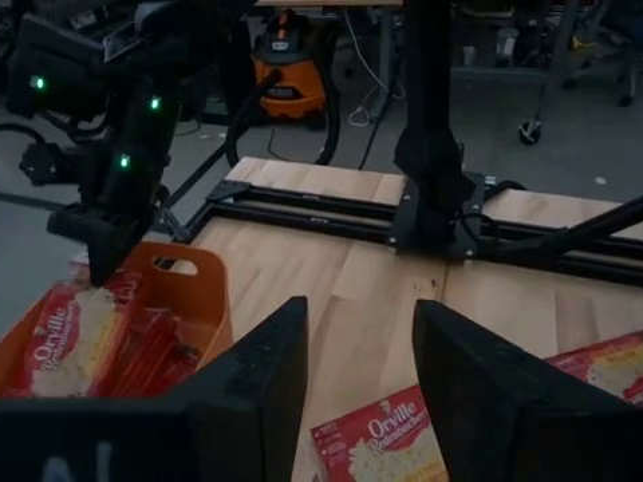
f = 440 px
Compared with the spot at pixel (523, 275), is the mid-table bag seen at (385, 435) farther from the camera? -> no
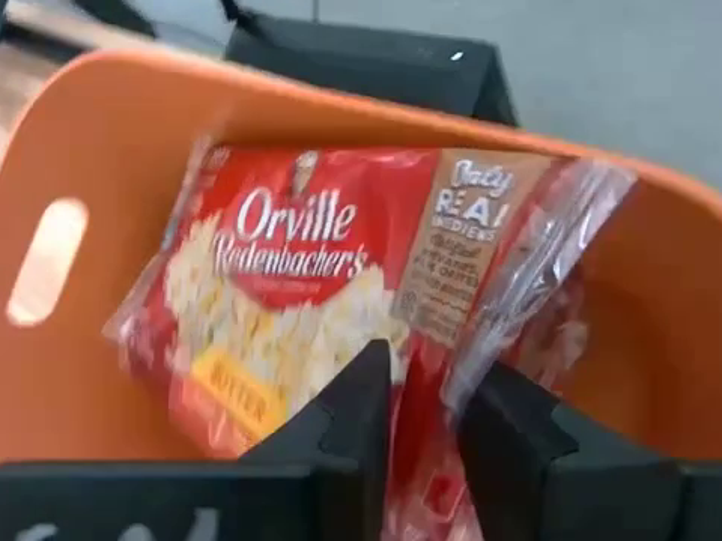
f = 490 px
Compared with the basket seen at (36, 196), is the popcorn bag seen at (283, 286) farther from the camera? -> no
